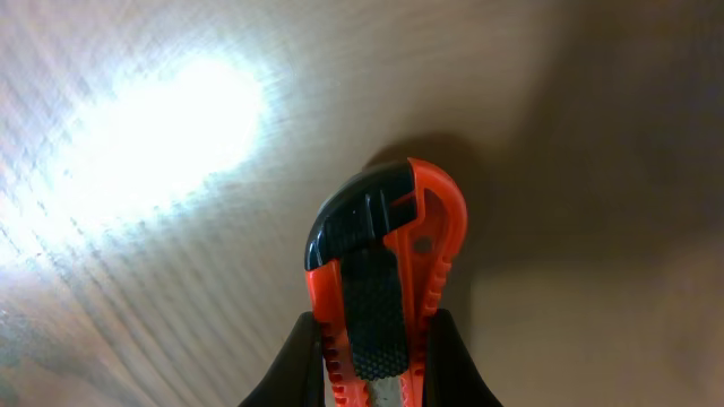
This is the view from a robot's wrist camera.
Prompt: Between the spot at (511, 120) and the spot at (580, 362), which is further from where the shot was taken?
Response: spot at (580, 362)

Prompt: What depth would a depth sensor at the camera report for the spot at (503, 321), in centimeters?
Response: 11.9

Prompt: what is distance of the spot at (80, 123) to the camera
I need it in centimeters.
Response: 9.8

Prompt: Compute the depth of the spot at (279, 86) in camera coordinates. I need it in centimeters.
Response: 9.2

